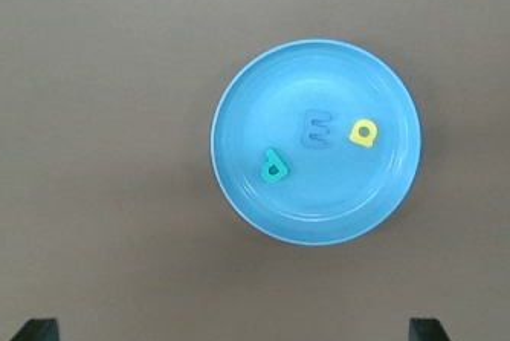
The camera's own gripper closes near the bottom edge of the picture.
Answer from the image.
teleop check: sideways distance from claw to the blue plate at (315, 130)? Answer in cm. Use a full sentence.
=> Taken left-right from the claw, the blue plate at (315, 130) is located 5.0 centimetres to the right.
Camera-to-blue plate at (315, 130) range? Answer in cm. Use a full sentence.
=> The camera depth at the blue plate at (315, 130) is 56.9 centimetres.
